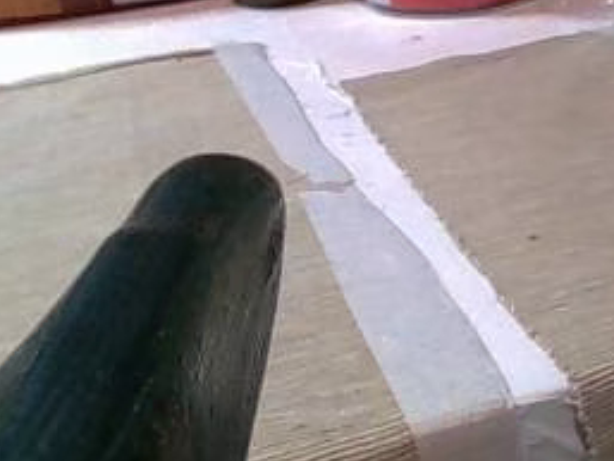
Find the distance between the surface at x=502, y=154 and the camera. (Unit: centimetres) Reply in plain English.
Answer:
Close to 33.5 centimeters.
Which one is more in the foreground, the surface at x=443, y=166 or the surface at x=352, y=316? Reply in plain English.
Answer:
The surface at x=352, y=316 is nearer the lens.
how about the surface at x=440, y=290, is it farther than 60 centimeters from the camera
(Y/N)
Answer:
N.
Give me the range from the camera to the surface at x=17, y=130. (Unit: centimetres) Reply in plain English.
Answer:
I'd estimate 43.7 centimeters.
